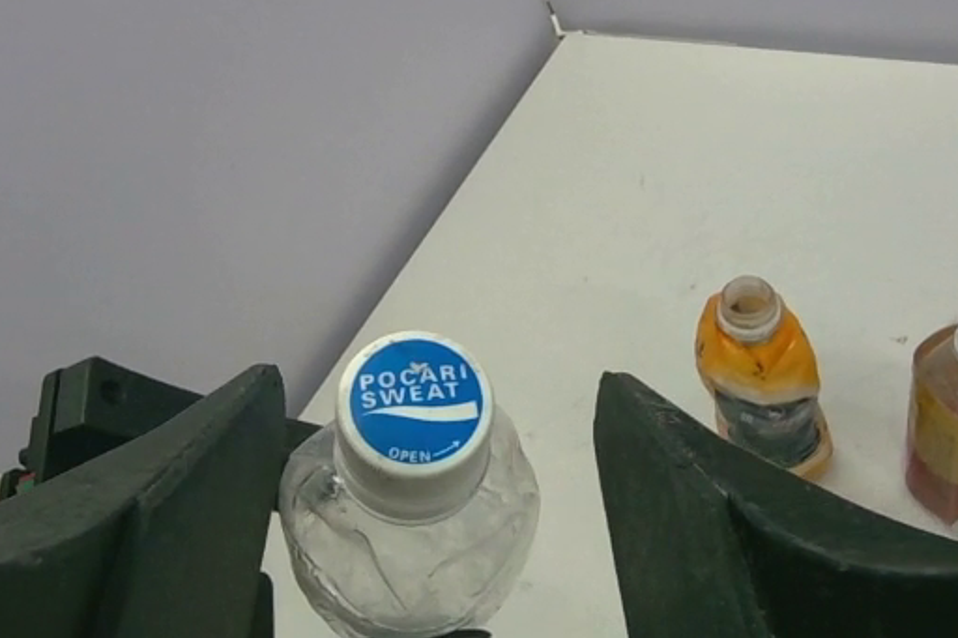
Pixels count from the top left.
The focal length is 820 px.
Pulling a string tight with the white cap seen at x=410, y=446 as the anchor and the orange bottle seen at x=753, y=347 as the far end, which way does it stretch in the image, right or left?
Right.

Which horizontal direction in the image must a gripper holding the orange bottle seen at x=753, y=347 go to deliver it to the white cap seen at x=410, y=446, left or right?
Left.

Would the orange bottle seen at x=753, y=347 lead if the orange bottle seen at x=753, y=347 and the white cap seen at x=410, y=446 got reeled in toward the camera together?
No.

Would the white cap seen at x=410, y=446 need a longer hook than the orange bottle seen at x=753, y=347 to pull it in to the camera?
No.

